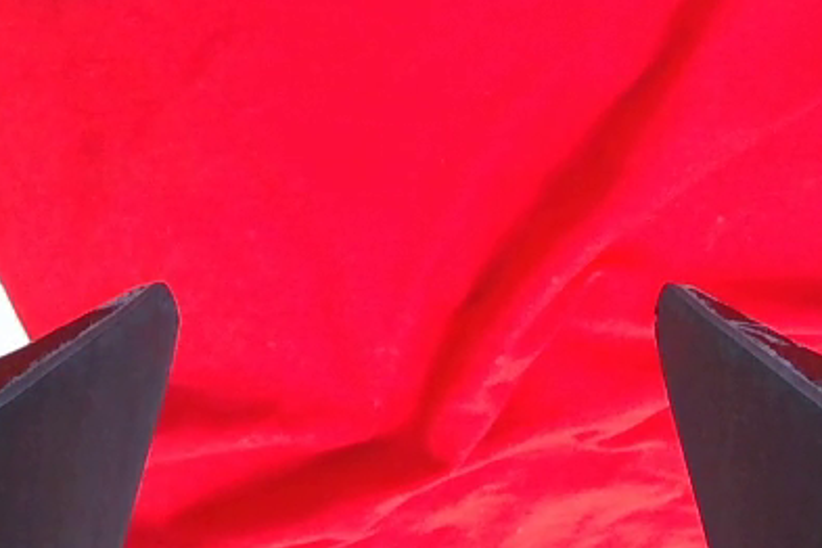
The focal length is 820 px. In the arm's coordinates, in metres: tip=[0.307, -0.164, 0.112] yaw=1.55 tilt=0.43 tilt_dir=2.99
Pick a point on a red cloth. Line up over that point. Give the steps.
Red cloth: at (423, 24)
Going straight down, the gripper lands at: (397, 117)
Offset right in the image ≈ 0.007 m
Offset up in the image ≈ 0.027 m
Image right, in the arm's axes = (cos(yaw), sin(yaw)) = (cos(1.55), sin(1.55)) = (0.021, 1.000)
Image up, in the arm's axes = (-sin(yaw), cos(yaw)) = (-1.000, 0.021)
Move = offset right · image right + offset up · image up = 0.007 · (0.021, 1.000) + 0.027 · (-1.000, 0.021) = (-0.027, 0.008) m
New position = tip + move = (0.307, -0.164) + (-0.027, 0.008) = (0.280, -0.156) m
Length of the move = √((-0.027)² + 0.008²) = 0.028 m
Lined up to begin with (within 0.02 m)? 0.028 ≥ 0.02, so no
